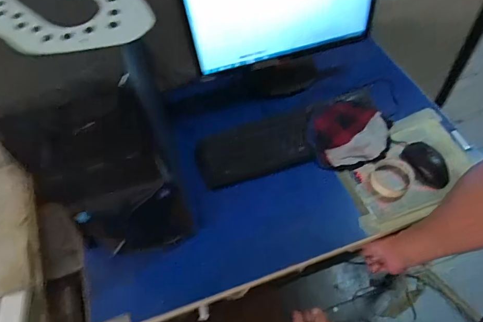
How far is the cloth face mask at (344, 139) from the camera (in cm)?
82.4
